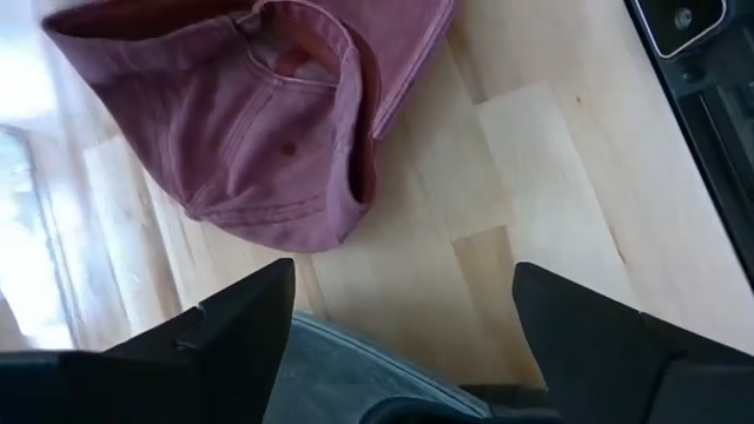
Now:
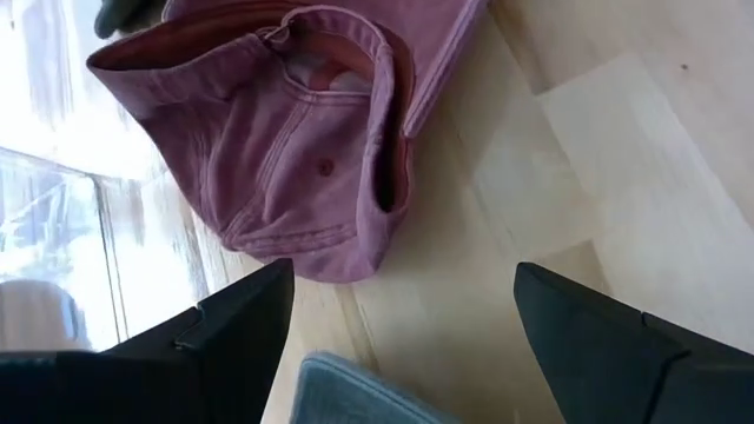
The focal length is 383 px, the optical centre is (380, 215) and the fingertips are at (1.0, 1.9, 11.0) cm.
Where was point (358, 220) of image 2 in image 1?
[330, 205]
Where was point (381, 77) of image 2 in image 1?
[348, 77]
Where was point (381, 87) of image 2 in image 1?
[348, 87]
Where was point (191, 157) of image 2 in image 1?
[147, 124]
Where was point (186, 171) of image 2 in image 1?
[143, 139]
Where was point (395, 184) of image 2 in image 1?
[365, 178]
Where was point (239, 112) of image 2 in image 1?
[201, 86]
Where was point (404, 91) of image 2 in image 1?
[370, 94]
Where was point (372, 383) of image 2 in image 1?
[338, 333]
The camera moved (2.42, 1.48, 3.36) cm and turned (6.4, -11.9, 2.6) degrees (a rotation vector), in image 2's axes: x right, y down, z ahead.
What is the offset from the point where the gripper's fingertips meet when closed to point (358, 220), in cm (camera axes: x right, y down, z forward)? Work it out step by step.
Match in image 1: (330, 205)
Lens distortion: small
With the camera's turn undone = (330, 205) rotated by (-6.4, 11.9, -2.6) degrees = (410, 248)
Parallax in x = 410 - 358 = 52 px
Pixels from centre = 410 - 380 = 30 px
Depth = (focal length × move right - pixels from centre × move ahead) / parallax = (383 × 2.42 - 30 × 3.36) / 52 = (926.86 - 100.8) / 52 = 826.06 / 52 = 15.9 cm
Right of the camera = (x - centre x) × depth / focal length = (358 - 380) × 15.9 / 383 = -0.9 cm
Down from the camera = (y - centre y) × depth / focal length = (220 - 215) × 15.9 / 383 = 0.2 cm
Offset = (right, down, depth) - fingertips = (-0.9, 0.2, 15.9) - (1.0, 1.9, 11.0) = (-1.9, -1.7, 4.9) cm
Between the fingers? no
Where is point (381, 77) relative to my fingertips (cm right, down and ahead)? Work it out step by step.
Match in image 1: (348, 77)
Lens distortion: small
With the camera's turn undone = (348, 77) rotated by (-6.4, 11.9, -2.6) degrees = (423, 123)
Parallax in y = 123 - 77 = 46 px
Pixels from centre = 123 - 215 = -92 px
Depth = (focal length × move down - pixels from centre × move ahead) / parallax = (383 × 1.48 - (-92) × 3.36) / 46 = (566.84 - (-309.12)) / 46 = 875.96 / 46 = 19.0 cm
Right of the camera = (x - centre x) × depth / focal length = (381 - 380) × 19.0 / 383 = 0.0 cm
Down from the camera = (y - centre y) × depth / focal length = (77 - 215) × 19.0 / 383 = -6.8 cm
Offset = (right, down, depth) - fingertips = (0.0, -6.8, 19.0) - (1.0, 1.9, 11.0) = (-1.0, -8.7, 8.0) cm
Between the fingers? no
